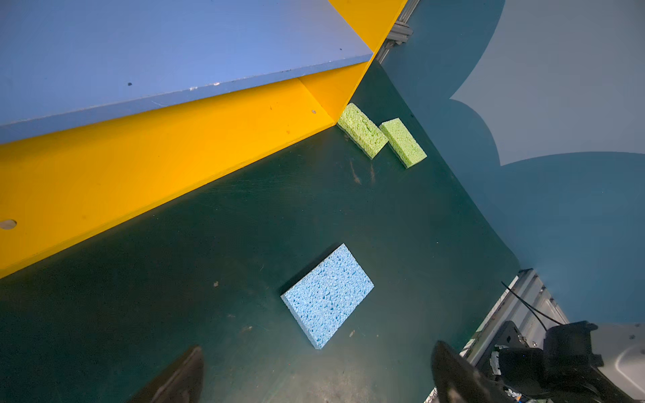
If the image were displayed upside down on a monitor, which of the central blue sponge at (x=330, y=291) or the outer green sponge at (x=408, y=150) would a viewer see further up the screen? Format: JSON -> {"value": "the central blue sponge"}
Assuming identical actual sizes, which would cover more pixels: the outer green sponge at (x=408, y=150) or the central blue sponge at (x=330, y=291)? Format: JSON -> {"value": "the central blue sponge"}
